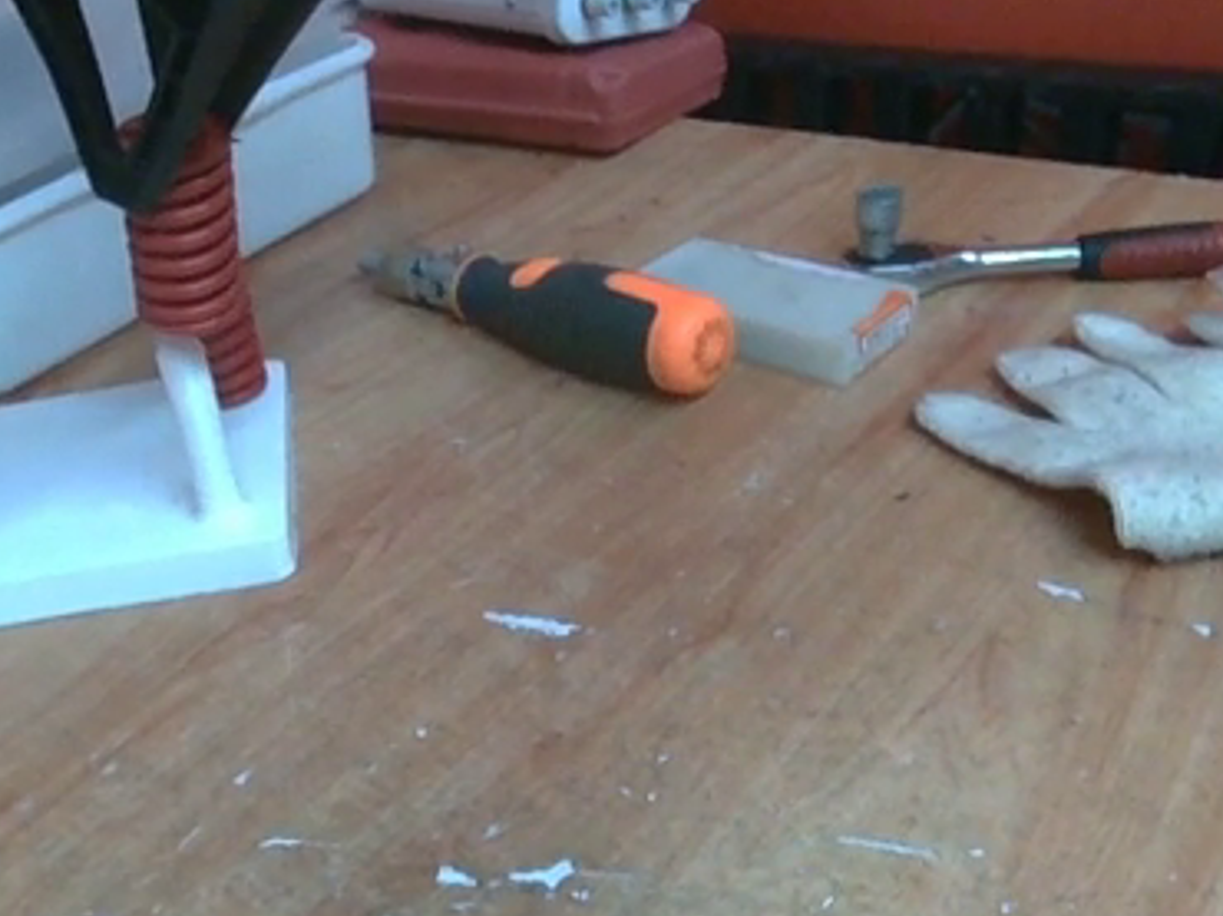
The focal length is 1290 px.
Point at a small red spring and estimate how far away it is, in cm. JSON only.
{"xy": [186, 243], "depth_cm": 33.2}
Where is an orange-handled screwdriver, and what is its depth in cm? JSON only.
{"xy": [590, 319], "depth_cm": 44.5}
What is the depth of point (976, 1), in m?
0.641
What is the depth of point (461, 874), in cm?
29.2
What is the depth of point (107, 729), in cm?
35.0
